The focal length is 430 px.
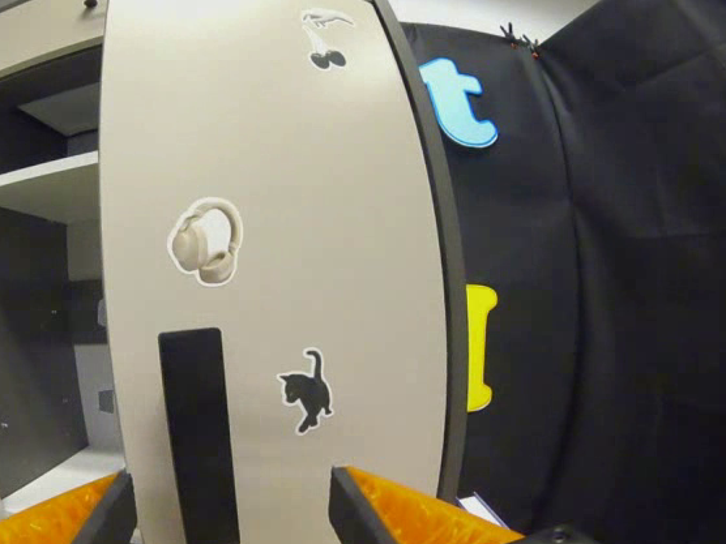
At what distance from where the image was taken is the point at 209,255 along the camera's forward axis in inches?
9.07

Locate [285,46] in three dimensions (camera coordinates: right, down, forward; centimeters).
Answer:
(-4.5, -20.2, 28.4)

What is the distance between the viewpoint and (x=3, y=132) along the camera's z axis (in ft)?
1.188

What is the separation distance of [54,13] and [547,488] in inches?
60.02

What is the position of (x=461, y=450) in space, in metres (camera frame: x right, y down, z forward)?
(0.102, 0.177, 0.347)

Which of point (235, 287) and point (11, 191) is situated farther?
point (11, 191)

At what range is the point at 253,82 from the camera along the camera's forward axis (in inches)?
10.29

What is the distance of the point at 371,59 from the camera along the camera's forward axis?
339mm

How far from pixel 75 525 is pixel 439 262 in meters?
0.316

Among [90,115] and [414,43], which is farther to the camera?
[414,43]

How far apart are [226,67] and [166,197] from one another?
12.2 cm

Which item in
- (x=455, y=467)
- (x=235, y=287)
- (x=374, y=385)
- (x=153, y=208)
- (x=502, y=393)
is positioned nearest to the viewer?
(x=153, y=208)

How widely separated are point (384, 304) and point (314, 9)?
0.978ft

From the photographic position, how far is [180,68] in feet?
0.744

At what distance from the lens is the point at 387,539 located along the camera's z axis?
0.092 m

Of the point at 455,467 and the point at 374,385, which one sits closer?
the point at 374,385

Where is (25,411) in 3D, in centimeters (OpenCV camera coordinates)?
(-41.8, 21.0, 37.9)

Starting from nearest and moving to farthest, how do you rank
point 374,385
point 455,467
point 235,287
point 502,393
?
point 235,287, point 374,385, point 455,467, point 502,393

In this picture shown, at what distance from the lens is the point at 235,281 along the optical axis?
24.0cm

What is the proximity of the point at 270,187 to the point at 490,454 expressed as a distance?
0.965 m

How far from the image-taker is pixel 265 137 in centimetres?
26.2

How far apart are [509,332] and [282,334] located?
2.667 feet

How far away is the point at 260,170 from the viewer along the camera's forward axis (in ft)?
0.843
